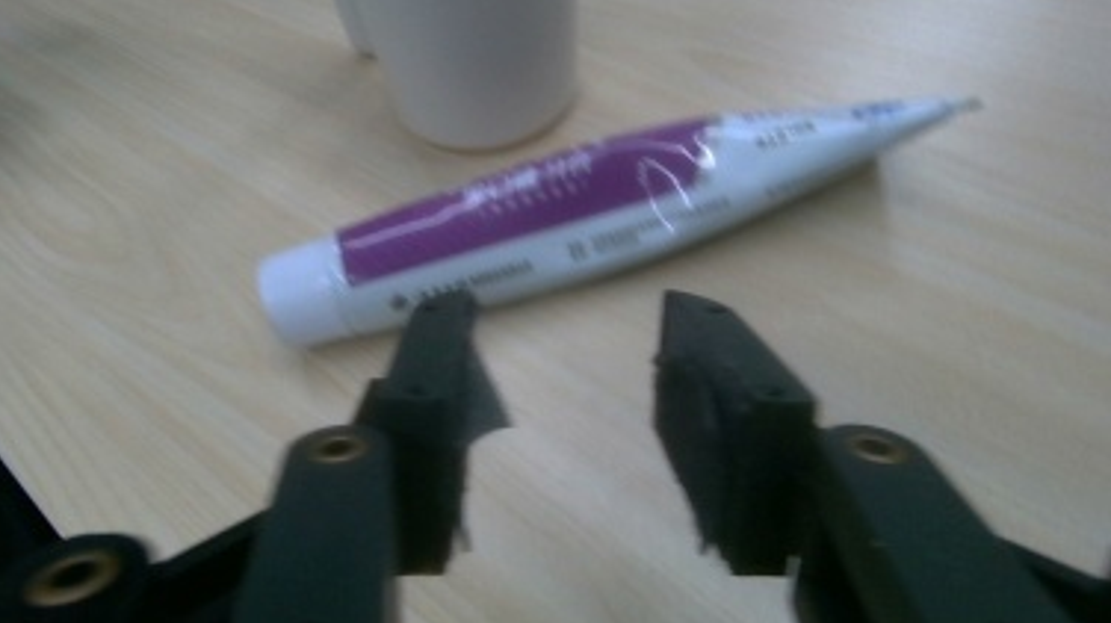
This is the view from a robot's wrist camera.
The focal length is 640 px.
The distance between the lens and the white cup at 459,10 is 18 cm.
From one end to the other, the tube at 607,205 is roughly 19 cm.
The estimated width of the tube at 607,205 is 3 cm.
